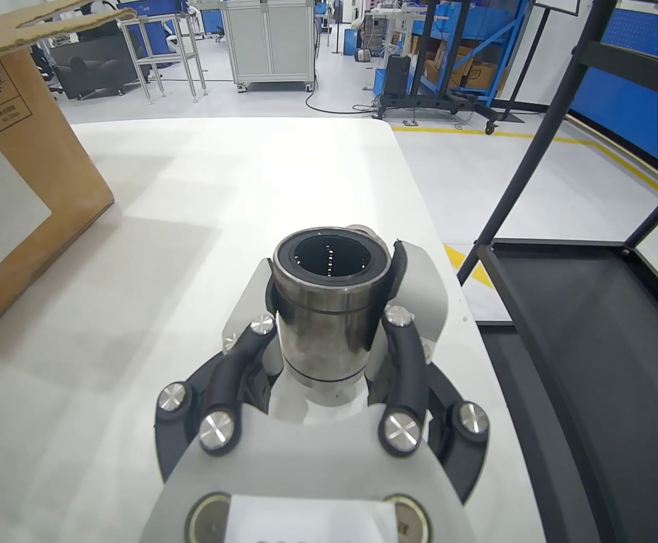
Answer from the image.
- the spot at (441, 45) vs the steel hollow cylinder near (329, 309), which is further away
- the spot at (441, 45)
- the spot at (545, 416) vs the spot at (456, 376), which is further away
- the spot at (545, 416)
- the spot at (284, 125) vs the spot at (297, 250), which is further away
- the spot at (284, 125)
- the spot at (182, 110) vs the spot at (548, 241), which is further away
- the spot at (182, 110)
